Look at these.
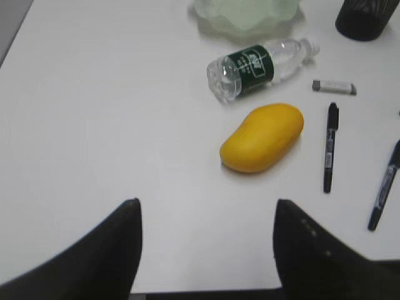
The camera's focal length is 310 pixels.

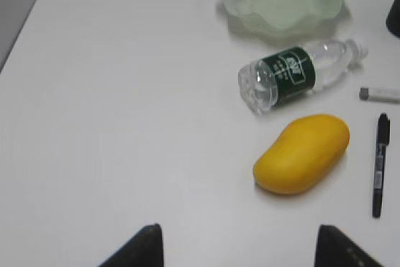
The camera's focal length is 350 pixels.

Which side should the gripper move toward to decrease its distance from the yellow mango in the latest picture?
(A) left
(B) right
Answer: (B)
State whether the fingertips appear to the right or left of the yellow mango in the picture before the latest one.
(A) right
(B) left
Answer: (B)
